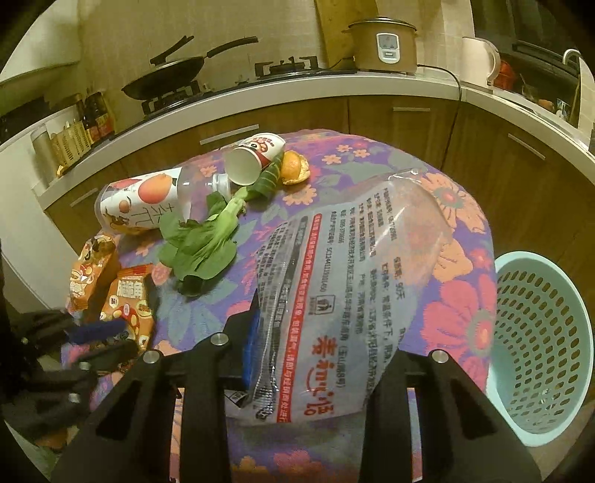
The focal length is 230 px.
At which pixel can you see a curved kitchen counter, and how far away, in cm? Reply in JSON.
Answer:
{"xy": [297, 90], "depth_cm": 43.9}

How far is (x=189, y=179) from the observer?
0.786ft

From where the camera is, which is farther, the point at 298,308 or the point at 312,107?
the point at 312,107

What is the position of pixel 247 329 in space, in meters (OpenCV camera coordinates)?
(-0.020, 0.035, 0.085)

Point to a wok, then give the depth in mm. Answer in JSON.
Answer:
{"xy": [168, 74], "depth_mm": 491}

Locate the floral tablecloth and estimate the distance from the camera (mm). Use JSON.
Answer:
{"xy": [446, 207], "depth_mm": 214}

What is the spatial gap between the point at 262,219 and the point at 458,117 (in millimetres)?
745

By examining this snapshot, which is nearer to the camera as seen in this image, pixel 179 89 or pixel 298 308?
pixel 298 308

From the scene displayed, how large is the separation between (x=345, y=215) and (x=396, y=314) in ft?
0.164

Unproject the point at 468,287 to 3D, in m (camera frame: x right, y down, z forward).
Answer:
(0.140, 0.037, 0.146)

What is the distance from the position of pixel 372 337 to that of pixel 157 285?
219 mm

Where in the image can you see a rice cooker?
(386,44)

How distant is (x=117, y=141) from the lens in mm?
392

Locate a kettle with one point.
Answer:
(479, 59)

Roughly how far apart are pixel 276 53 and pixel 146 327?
1.116 meters

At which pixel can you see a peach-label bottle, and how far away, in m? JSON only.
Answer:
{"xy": [148, 196], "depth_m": 0.216}

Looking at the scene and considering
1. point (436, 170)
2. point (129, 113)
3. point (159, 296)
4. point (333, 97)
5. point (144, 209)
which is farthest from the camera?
point (129, 113)

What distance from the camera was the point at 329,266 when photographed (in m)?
0.085

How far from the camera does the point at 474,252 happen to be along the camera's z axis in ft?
0.547

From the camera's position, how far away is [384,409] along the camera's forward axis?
0.152 ft

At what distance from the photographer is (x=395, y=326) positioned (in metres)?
0.060

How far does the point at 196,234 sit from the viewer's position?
19.8 cm

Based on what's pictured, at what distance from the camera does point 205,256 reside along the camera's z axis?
0.196 m
